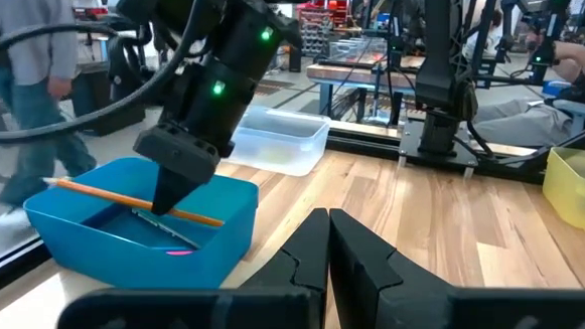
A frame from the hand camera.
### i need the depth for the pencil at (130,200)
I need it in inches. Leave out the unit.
12.8

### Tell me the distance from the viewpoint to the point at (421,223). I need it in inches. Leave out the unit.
15.7

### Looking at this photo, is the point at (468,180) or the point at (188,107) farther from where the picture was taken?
point at (468,180)

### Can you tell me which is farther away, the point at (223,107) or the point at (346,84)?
point at (346,84)

